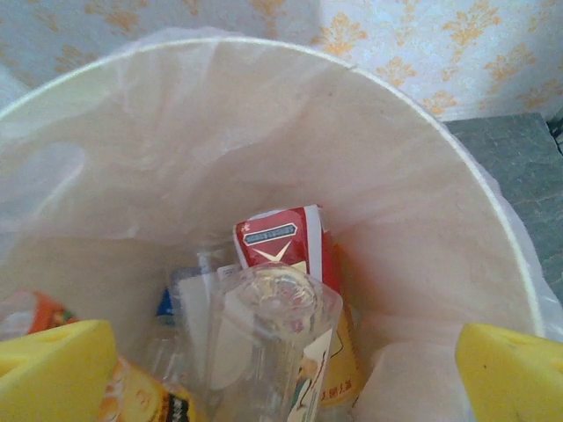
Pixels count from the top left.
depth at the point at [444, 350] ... 15.1 cm
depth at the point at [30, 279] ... 19.9 cm
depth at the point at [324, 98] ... 18.7 cm
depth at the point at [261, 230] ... 23.4 cm
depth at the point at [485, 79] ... 43.7 cm
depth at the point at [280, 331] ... 17.8 cm
